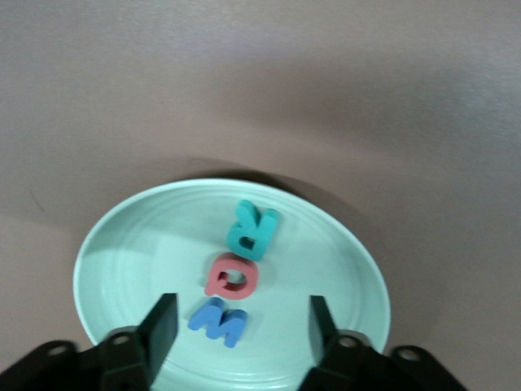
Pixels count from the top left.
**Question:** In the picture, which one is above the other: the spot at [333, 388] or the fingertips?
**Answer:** the fingertips

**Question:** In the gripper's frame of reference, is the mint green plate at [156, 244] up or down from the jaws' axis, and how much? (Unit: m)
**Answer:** 0.028 m up

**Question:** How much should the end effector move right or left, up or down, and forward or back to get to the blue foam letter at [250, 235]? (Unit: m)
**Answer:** 0.003 m right / 0.038 m up / 0.029 m forward

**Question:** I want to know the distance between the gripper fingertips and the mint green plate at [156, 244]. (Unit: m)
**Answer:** 0.080 m

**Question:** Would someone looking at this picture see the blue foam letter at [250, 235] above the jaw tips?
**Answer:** yes

